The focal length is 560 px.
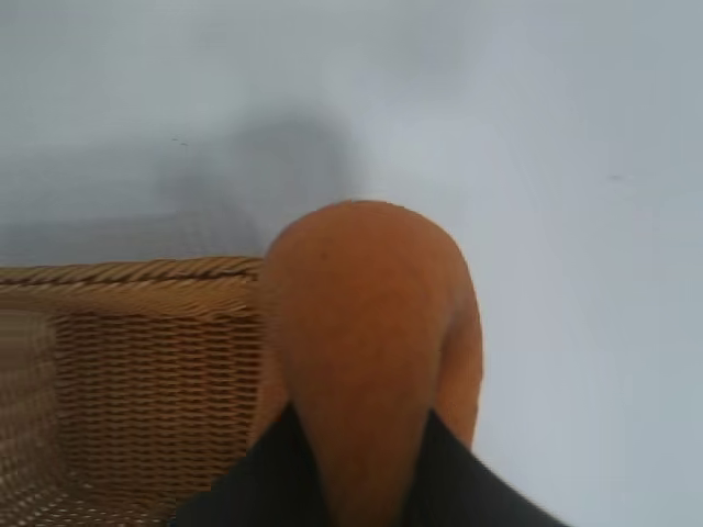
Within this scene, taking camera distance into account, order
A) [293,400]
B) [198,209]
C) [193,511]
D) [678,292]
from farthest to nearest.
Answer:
[198,209], [678,292], [293,400], [193,511]

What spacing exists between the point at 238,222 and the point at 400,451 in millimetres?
286

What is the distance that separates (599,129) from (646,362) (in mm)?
118

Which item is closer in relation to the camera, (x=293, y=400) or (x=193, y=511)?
(x=193, y=511)

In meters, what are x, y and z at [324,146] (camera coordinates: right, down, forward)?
(-0.024, -0.062, 0.333)

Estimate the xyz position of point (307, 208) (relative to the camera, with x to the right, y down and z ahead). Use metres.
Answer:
(-0.035, -0.026, 0.337)

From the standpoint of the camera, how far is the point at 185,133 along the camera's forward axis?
365 millimetres

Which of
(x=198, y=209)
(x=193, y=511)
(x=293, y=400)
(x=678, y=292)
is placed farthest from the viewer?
(x=198, y=209)

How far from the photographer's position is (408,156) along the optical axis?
1.042 feet

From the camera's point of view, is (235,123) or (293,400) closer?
(293,400)

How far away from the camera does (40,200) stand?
410 mm

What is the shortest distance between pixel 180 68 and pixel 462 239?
21.3 cm

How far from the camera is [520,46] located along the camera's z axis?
29.9 centimetres

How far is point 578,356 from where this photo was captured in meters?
0.292

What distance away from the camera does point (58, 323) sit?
400mm

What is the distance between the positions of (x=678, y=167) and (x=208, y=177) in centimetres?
26.4

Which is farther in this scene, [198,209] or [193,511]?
[198,209]

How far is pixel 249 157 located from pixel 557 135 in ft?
0.587

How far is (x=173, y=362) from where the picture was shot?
0.368 meters

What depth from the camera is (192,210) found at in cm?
36.4

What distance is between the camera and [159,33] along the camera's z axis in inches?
14.55

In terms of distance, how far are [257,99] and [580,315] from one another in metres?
0.223

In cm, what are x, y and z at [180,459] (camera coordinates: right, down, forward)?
(-11.9, 13.4, 36.5)
